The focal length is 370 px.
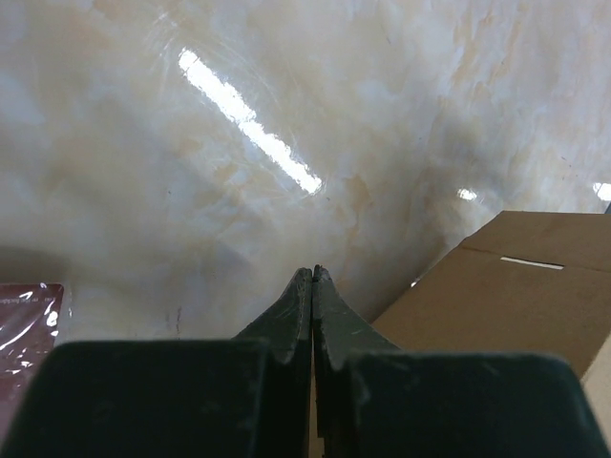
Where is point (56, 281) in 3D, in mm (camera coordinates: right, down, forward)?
(-93, 19, 135)

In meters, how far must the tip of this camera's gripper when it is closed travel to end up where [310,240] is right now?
0.046

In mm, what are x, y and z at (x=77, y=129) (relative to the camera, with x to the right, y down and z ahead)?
(-81, -35, 128)

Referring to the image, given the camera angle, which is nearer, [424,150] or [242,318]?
[242,318]

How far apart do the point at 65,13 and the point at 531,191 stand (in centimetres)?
31.6

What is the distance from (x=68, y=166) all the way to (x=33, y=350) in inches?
2.58

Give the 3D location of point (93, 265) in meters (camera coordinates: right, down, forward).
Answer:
(-0.083, 0.014, 0.141)

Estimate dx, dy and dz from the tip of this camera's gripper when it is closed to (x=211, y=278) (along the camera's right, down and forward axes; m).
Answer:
(-0.045, 0.003, 0.019)

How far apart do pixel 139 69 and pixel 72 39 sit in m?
0.021

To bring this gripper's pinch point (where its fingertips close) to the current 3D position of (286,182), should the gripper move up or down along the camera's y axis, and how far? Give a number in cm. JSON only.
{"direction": "up", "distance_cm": 4.1}

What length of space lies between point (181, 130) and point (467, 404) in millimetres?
143

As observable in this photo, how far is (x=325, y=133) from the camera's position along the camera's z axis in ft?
0.598

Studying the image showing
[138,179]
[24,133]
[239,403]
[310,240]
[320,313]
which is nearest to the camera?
[239,403]

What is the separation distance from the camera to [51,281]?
5.28 inches

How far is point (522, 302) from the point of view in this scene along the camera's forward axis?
161mm

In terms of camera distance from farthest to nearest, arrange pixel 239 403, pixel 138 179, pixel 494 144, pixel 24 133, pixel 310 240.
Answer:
pixel 494 144, pixel 310 240, pixel 138 179, pixel 24 133, pixel 239 403

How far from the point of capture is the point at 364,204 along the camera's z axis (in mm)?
206

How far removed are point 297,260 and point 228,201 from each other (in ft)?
0.159

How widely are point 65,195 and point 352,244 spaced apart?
0.448ft

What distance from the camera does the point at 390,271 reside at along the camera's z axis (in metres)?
0.230

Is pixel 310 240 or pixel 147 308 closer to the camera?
pixel 147 308

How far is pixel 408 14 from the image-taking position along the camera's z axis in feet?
0.633

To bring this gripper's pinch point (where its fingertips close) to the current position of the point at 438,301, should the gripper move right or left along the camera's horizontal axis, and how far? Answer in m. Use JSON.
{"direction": "right", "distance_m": 0.064}

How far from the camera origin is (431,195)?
234mm

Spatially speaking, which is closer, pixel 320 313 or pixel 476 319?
pixel 320 313

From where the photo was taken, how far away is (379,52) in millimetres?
189

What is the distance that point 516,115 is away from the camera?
264 millimetres
